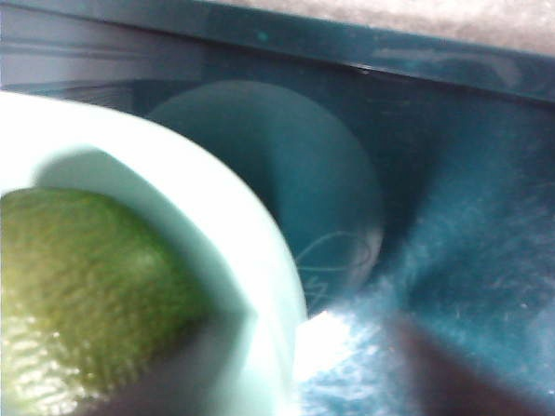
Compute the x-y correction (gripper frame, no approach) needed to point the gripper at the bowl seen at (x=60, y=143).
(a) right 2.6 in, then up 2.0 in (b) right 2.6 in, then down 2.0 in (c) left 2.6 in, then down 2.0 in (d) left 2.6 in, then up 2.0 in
(d)
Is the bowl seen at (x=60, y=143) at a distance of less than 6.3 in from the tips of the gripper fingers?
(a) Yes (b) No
(a)
